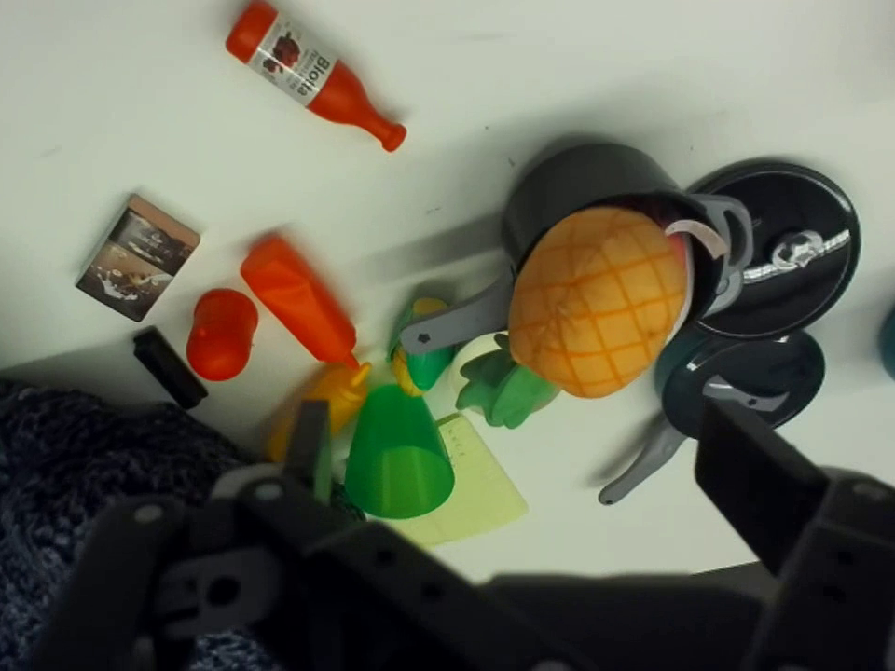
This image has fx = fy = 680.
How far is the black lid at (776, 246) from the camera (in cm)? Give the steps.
True span ≈ 11.6 cm
Opposite edges: (772, 162), (782, 333)
Span in pixels = √((782 − 772)² + (333 − 162)²) = 171 px
Depth = focal length × true span / span in pixels = 680 × 11.6 / 171 = 46.1 cm
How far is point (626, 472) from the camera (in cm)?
56.6
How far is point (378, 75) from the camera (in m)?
0.396
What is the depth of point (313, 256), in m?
0.464
